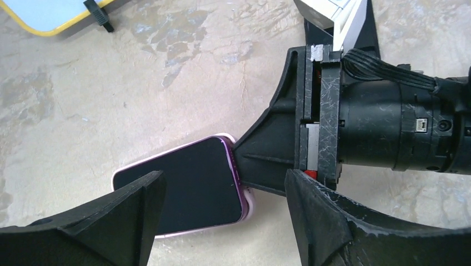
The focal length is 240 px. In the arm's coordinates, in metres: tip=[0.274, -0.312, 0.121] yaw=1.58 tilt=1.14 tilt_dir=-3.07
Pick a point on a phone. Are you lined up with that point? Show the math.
Phone: pixel (208, 202)
Going straight down, the gripper lands at: (235, 182)
Offset right in the image ≈ -0.023 m
Offset up in the image ≈ -0.015 m
Image right, in the arm's axes = (cos(yaw), sin(yaw)) = (cos(1.58), sin(1.58)) = (-0.009, 1.000)
Image up, in the arm's axes = (-sin(yaw), cos(yaw)) = (-1.000, -0.009)
Move = offset right × image right + offset up × image up = -0.023 × (-0.009, 1.000) + (-0.015) × (-1.000, -0.009) = (0.015, -0.023) m
New position = tip + move = (0.274, -0.312) + (0.015, -0.023) = (0.289, -0.335) m
Length of the move = √(0.015² + (-0.023)²) = 0.027 m
Lined up (within 0.02 m)? 0.027 ≥ 0.02, so no
